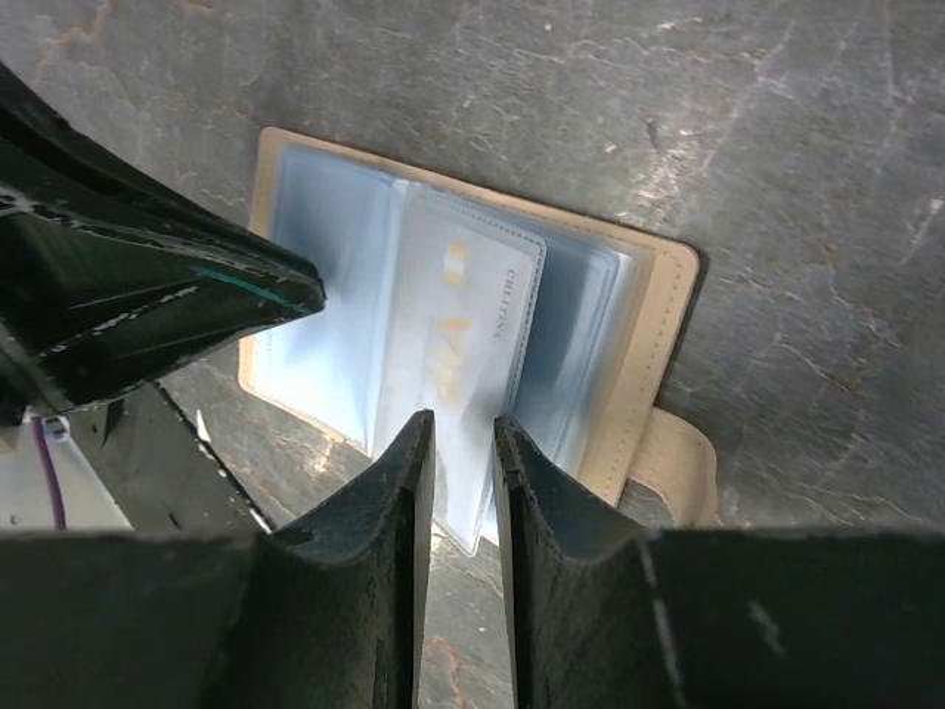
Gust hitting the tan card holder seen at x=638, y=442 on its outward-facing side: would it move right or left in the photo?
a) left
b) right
a
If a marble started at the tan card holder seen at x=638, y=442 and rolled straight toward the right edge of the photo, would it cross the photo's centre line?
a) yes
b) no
b
